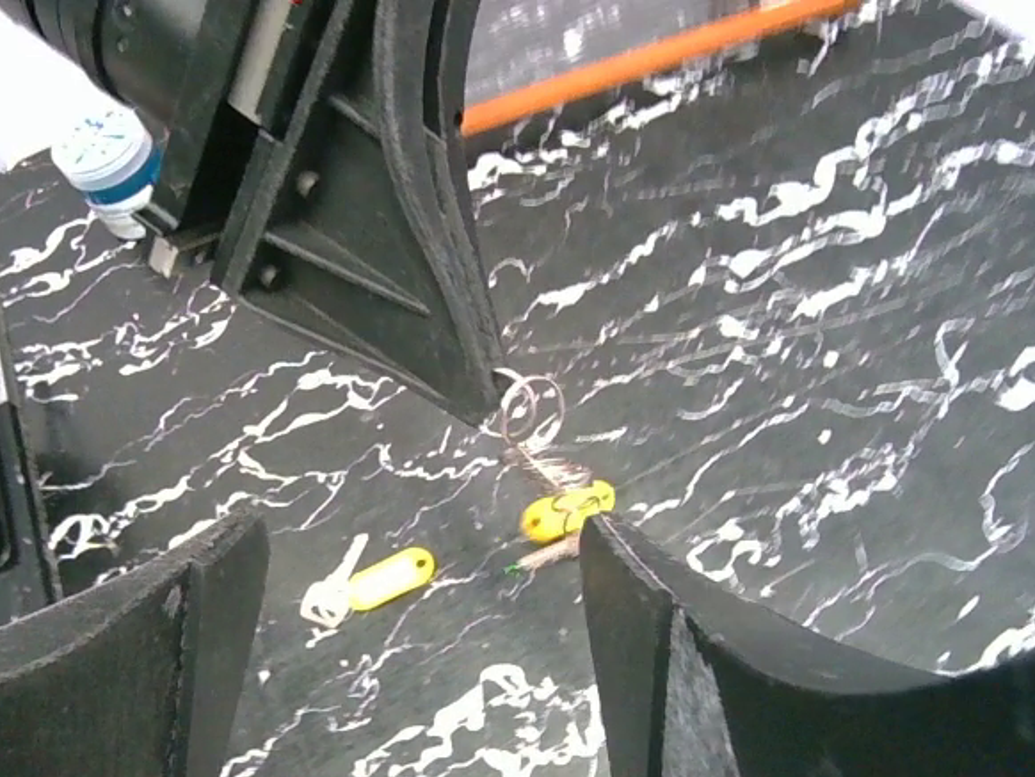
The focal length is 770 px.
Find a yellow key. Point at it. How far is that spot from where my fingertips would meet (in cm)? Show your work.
Where the fingertips would meet: at (419, 526), depth ≈ 14.9 cm
Yellow key: at (555, 516), depth ≈ 39.5 cm
Forward = object depth - fingertip depth = 39.5 - 14.9 = 24.6 cm
Right of the fingertips ≈ 5.7 cm
Down from the fingertips ≈ 2.4 cm
Distance = √(forward² + right² + down²) = √(24.6² + 5.7² + 2.4²) = 25.4 cm
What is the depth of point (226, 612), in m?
0.122
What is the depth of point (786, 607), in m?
0.365
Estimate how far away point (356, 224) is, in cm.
20.3
